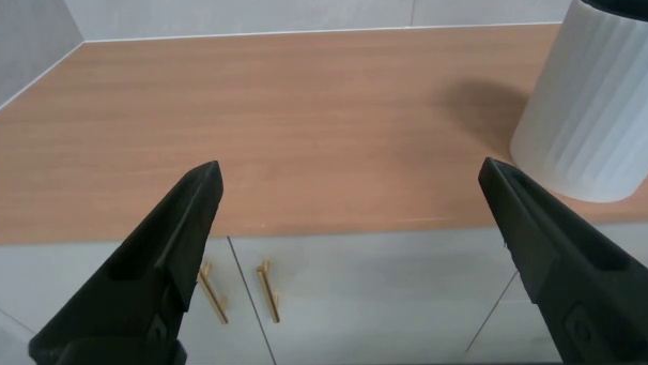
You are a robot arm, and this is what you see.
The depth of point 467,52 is 0.739 meters.
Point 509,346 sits 0.773 meters from the camera.
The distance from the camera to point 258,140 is 0.517 meters.
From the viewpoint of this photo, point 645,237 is 0.439 meters away.
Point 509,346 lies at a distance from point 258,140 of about 0.722 meters.
